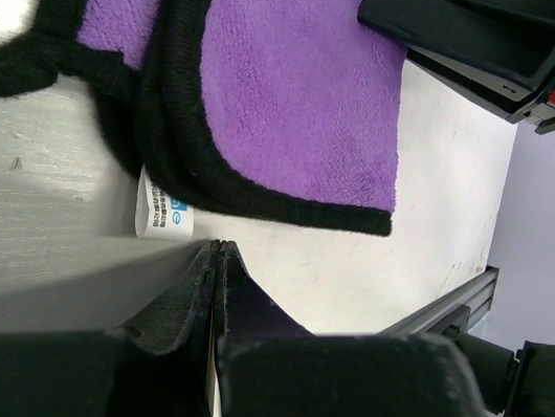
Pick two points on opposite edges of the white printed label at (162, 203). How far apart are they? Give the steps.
Physical span ≈ 1.6 cm
Edge pixels: (136, 202), (189, 205)
Span in pixels = √((189 - 136)² + (205 - 202)²) = 53 px
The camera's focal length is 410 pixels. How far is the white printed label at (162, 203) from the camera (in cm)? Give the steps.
Depth = focal length · physical span / span in pixels = 410 · 1.6 / 53 = 12.4 cm
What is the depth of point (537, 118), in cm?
17.6
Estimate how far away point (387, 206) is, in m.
0.185
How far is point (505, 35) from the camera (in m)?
0.156
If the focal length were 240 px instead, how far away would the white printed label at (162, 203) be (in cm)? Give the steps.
Depth = focal length · physical span / span in pixels = 240 · 1.6 / 53 = 7.2 cm
